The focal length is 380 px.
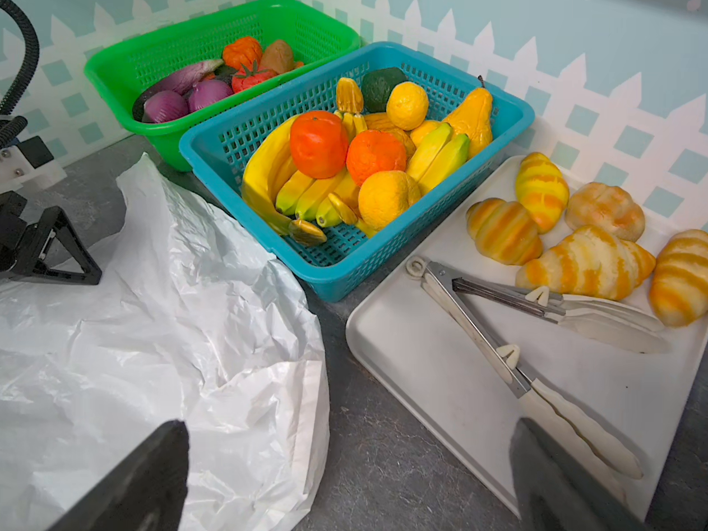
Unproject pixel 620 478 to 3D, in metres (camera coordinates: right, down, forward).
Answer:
(0.209, 0.154, 0.313)

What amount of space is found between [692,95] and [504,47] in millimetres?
206

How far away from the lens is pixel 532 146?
524mm

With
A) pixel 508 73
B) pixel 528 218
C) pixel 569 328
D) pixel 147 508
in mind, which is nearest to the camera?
pixel 147 508

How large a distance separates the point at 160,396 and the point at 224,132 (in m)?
0.28

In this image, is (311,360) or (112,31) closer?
(311,360)

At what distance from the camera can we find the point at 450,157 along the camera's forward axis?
423 mm

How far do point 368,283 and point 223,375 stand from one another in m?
0.18

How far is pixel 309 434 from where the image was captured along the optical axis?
28.9 cm

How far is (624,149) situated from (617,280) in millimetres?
166

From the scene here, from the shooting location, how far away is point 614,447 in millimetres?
304

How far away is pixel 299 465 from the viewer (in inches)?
11.33

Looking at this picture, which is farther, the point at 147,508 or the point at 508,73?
the point at 508,73

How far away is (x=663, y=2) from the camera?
349 mm

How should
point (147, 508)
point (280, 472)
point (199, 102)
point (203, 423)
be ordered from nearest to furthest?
1. point (147, 508)
2. point (280, 472)
3. point (203, 423)
4. point (199, 102)

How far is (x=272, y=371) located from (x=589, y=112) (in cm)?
45.7

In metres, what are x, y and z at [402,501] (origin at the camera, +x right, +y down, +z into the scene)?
(0.038, 0.173, 0.315)

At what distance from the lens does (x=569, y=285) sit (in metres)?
0.39

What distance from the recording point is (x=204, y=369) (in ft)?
1.06

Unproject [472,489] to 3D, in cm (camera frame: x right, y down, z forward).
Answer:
(9.5, 16.7, 31.9)

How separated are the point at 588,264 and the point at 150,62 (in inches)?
26.66

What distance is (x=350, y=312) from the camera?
0.41 m

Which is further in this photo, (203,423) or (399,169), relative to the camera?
(399,169)
